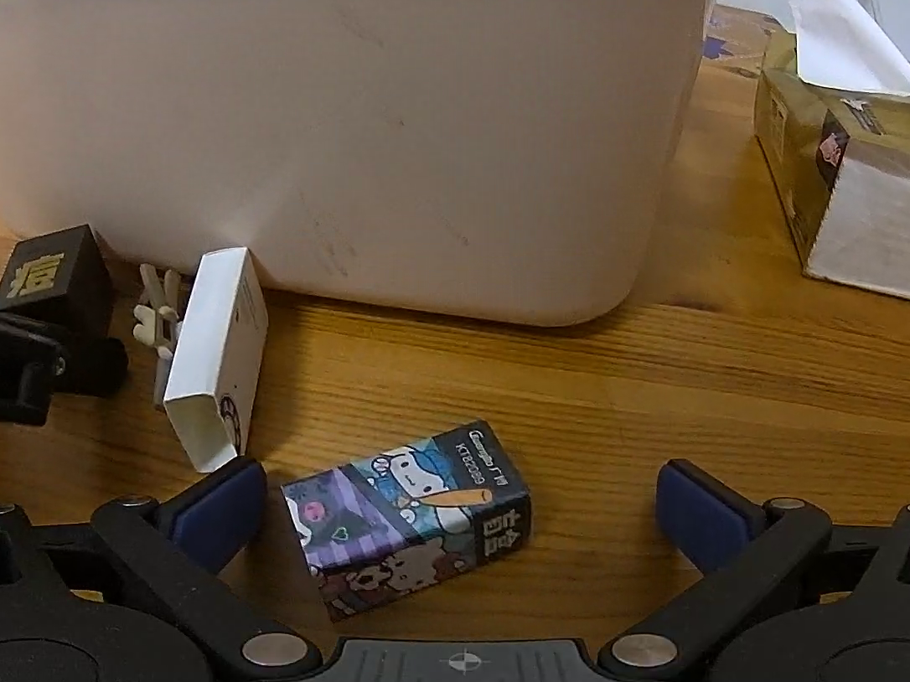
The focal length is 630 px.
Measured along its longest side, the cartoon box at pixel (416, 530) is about 4.9 centimetres.
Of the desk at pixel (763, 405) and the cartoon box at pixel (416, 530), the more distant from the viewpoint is the desk.
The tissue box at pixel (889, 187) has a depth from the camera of 18.4 centimetres.
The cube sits 16.9 centimetres from the camera.
